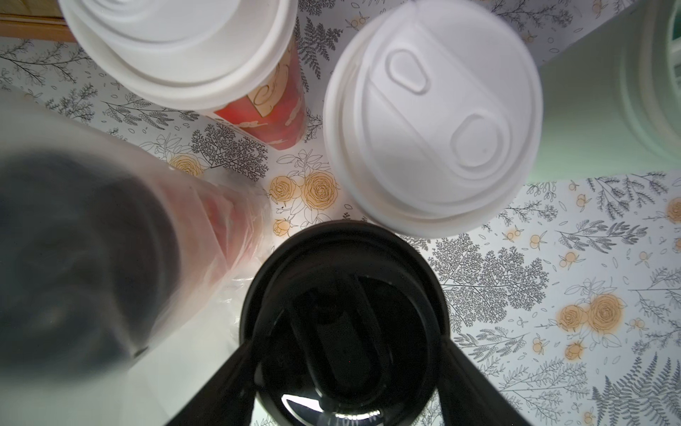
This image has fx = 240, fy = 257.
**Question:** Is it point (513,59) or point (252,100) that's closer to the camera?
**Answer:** Point (513,59), I think.

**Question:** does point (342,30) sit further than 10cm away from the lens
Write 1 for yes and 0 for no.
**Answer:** 1

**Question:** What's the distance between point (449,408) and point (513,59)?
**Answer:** Roughly 11.9cm in a straight line.

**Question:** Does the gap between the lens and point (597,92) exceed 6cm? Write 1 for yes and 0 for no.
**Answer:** 1

